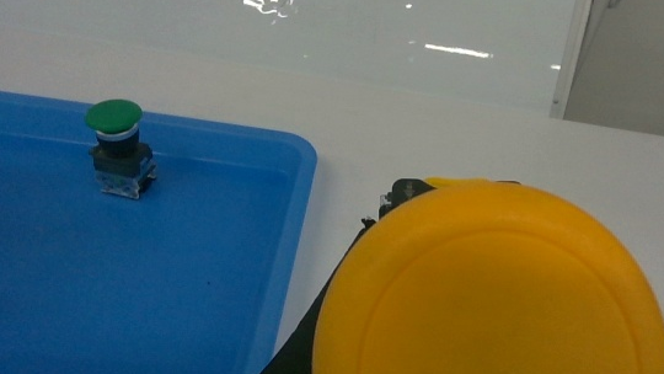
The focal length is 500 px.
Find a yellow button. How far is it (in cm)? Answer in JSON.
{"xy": [492, 302], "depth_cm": 6.0}
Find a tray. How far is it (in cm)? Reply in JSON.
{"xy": [123, 282], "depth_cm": 34.4}
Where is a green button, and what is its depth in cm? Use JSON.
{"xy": [121, 150], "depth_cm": 37.3}
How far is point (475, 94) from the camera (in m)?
0.62
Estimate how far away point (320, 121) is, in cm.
53.3
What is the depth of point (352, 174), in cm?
46.9
